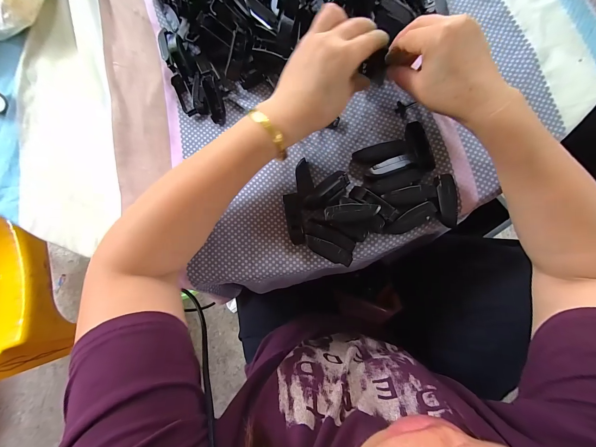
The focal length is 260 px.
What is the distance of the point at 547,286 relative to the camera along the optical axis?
0.266m

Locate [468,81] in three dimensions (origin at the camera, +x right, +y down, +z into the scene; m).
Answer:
(0.144, -0.120, 0.223)

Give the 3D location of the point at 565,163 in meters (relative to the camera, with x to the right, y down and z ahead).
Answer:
(0.232, -0.052, 0.228)

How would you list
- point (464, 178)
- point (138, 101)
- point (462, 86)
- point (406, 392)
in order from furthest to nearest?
point (138, 101) → point (464, 178) → point (406, 392) → point (462, 86)

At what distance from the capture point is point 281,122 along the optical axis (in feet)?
0.750

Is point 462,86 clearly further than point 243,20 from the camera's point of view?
No

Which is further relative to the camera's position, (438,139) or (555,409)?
(438,139)

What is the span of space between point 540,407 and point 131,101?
507 mm

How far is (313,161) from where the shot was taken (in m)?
0.303

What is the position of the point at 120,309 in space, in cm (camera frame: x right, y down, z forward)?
(-14.5, 7.0, 21.6)

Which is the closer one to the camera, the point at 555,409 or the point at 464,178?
the point at 555,409

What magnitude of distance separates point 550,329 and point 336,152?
25.9cm

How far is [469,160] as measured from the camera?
288mm

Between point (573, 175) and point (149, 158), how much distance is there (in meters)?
0.431

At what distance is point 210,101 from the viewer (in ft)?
1.038

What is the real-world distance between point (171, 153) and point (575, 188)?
1.344ft

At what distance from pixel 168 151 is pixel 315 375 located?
30.6cm

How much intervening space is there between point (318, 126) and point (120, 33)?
0.324 metres

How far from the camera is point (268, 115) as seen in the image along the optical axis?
0.752ft

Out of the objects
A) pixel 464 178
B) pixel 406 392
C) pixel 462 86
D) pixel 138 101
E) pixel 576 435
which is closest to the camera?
pixel 576 435

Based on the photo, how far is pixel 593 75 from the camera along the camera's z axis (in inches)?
11.34

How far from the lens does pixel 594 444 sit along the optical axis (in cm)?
16.2

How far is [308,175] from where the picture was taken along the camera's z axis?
0.305 m
